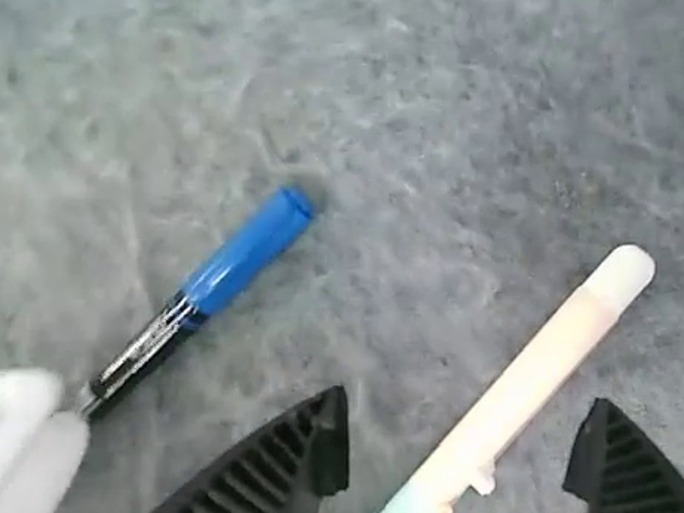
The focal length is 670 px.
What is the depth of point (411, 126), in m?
0.180
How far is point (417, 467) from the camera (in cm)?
18.0
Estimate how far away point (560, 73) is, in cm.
17.1
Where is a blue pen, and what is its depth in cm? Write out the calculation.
Pixel: (285, 214)
Endpoints: (180, 291), (207, 318)
Size in pixels = sqrt((207 - 180)^2 + (318 - 291)^2) = 38 px
Physical size ≈ 1.1 cm
Distance = focal length * physical size / size in pixels = 670 * 1.1 / 38 = 19.4 cm
